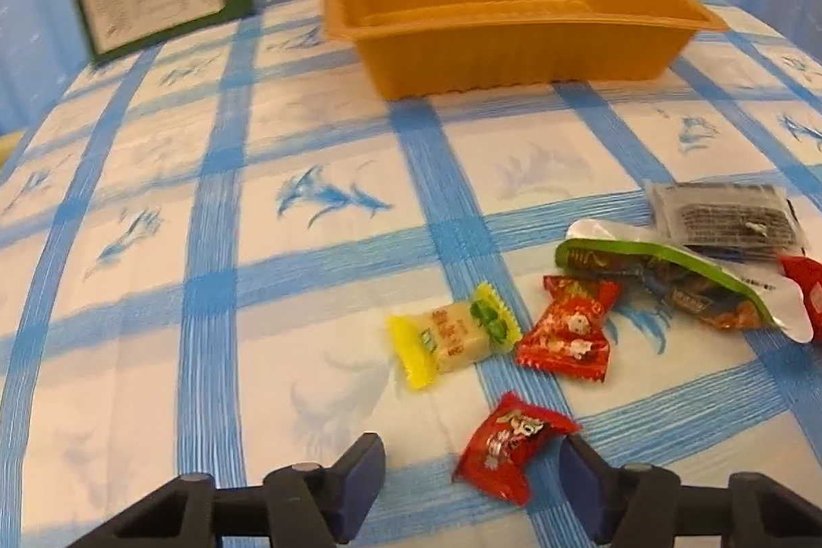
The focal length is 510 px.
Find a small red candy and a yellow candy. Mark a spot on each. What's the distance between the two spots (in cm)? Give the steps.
Small red candy: pixel (512, 446), depth ≈ 15.8 cm
Yellow candy: pixel (448, 334), depth ≈ 18.7 cm
Difference across the image ≈ 4.1 cm
Depth difference = 18.7 - 15.8 = 2.9 cm
Total distance = sqrt(difference across the image^2 + depth difference^2) = sqrt(4.1^2 + 2.9^2) = 5.0 cm
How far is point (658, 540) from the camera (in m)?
0.07
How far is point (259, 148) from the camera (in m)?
0.28
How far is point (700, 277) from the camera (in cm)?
19.2
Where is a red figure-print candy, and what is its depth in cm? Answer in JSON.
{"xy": [570, 331], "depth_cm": 18.4}
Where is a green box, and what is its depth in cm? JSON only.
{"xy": [162, 21], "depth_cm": 39.3}
